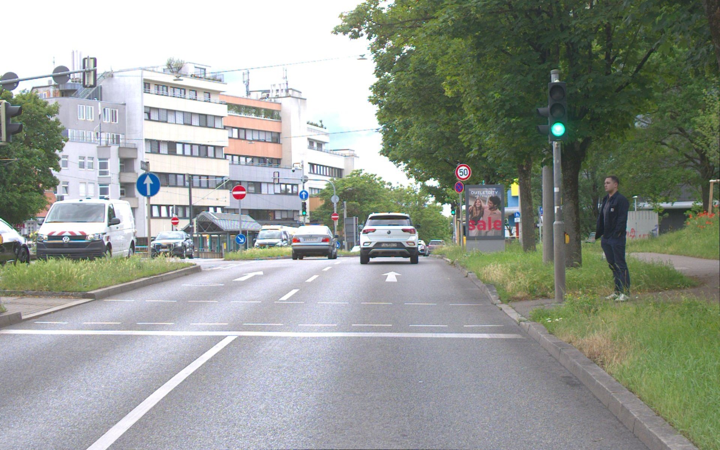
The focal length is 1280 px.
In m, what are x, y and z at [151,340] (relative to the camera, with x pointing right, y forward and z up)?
(-2.33, 14.53, -1.35)

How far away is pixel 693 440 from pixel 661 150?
1887 inches

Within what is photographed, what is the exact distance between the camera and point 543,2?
22398mm

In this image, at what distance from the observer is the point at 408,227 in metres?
37.9

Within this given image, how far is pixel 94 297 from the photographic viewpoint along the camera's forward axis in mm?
20822

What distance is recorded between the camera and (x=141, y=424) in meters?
8.84

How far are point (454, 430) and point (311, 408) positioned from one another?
1.34m

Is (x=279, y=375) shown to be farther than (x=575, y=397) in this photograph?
Yes

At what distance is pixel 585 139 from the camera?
75.9 ft

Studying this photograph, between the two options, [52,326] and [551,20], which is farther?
[551,20]

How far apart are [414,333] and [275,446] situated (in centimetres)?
737

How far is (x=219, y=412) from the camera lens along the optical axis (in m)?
9.53

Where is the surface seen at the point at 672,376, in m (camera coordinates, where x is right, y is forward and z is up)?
(2.32, 9.45, -1.14)

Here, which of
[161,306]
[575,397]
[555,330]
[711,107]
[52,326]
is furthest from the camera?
[711,107]

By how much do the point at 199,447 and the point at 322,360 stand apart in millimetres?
4620

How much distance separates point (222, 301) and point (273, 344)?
22.8 feet

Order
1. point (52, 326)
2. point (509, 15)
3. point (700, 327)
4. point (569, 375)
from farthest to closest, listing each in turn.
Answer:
point (509, 15), point (52, 326), point (700, 327), point (569, 375)

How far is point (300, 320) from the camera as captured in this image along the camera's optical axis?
1713 cm

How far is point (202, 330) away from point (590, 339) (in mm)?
5049

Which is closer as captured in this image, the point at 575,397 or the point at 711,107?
the point at 575,397

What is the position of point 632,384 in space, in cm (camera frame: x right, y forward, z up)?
(207, 971, -124)

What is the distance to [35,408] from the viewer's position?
9.55m

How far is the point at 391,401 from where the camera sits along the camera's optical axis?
990cm
